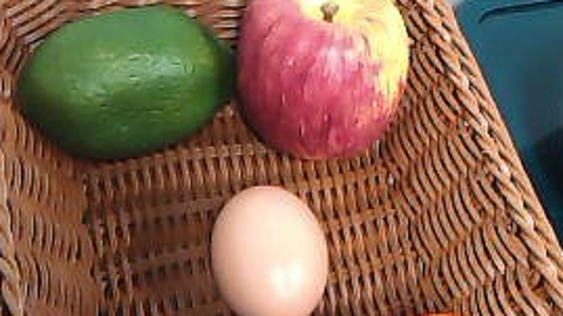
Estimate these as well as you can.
How wide does the green fruit at (118, 84) measure in cm? Digits only. 5.6
Estimate the actual length of the green fruit at (118, 84). Measure in cm. Digits only. 8.2
How long would a straight line from the green fruit at (118, 84) to the egg at (266, 250) be in cm? Digits only. 8.5
